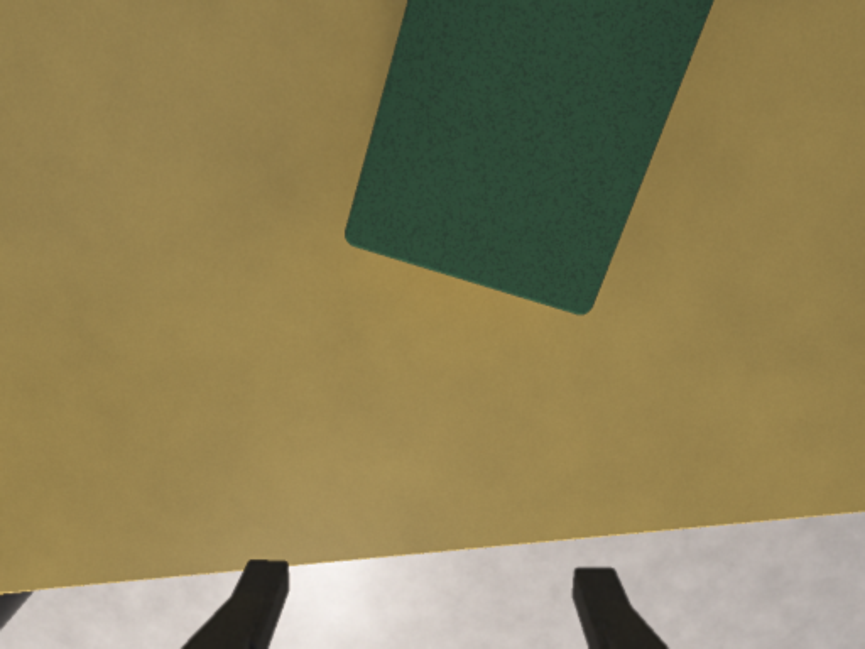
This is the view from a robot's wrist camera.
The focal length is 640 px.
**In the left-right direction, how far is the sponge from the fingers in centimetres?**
right by 2.3

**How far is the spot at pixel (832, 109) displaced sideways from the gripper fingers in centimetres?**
right by 12.8

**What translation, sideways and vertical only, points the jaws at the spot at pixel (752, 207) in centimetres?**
right by 10.7 / up by 7.8

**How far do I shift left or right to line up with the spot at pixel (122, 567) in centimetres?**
left by 12.3

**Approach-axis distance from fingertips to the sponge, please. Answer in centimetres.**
4.8

